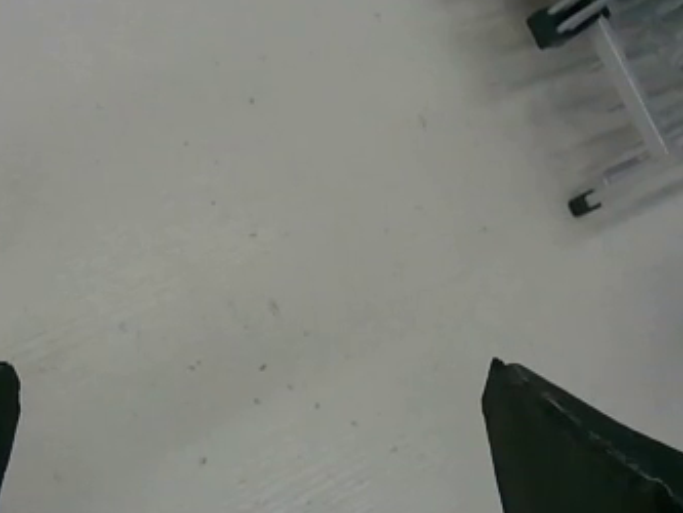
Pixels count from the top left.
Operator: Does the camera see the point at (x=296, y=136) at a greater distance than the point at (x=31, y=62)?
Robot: Yes.
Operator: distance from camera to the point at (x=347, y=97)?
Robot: Its depth is about 16.9 inches.
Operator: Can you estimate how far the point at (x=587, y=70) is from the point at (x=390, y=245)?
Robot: Best guess: 8.0 inches.
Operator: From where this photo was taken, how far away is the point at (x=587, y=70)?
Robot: 20.5 inches from the camera.
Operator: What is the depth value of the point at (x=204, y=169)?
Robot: About 14.9 inches.
